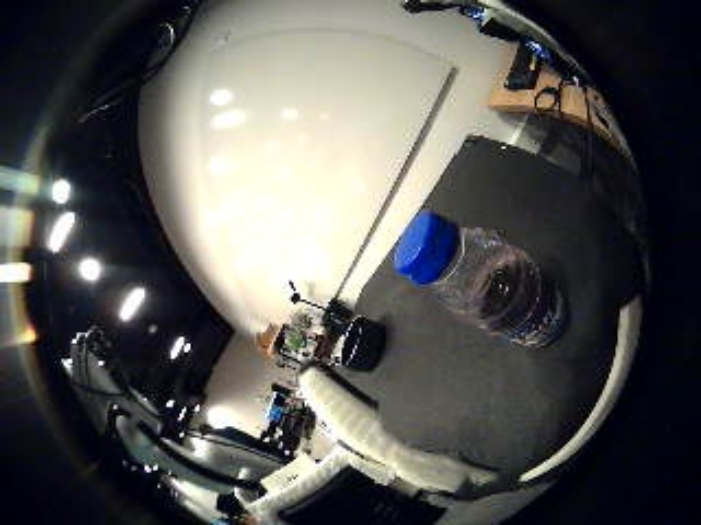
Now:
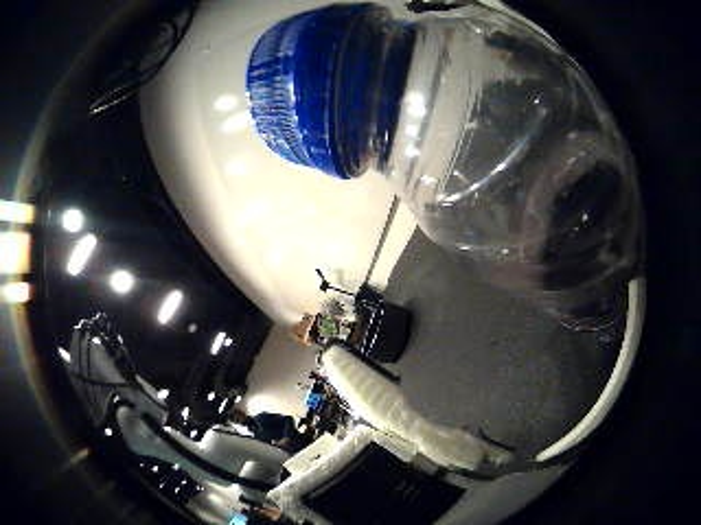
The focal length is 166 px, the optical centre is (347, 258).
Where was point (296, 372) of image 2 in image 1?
[258, 384]
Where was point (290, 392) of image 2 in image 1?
[251, 404]
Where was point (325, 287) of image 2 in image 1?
[296, 299]
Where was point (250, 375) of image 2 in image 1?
[209, 384]
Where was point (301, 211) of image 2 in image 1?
[281, 221]
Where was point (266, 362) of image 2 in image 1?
[225, 371]
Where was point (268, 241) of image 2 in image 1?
[241, 247]
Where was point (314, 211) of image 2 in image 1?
[294, 223]
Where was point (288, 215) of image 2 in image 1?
[266, 224]
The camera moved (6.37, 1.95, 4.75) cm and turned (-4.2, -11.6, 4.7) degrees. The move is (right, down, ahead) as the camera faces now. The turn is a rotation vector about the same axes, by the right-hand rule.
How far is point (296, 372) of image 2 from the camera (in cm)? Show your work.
In image 1: (258, 384)
Lens distortion: too large to triangulate
Depth by eye ≈ 493.1 cm
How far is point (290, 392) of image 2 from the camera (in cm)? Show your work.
In image 1: (251, 404)
Lens distortion: too large to triangulate
Depth by eye ≈ 448.4 cm
